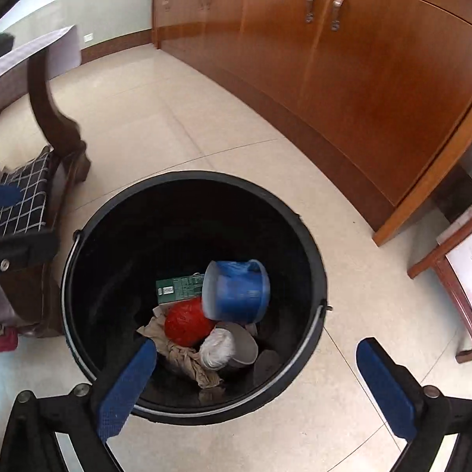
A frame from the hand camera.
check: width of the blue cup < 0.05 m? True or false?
false
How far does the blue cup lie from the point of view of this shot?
0.266 m
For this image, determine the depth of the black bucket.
0.289 m
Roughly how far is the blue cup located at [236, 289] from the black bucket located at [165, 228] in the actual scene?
0.123 m
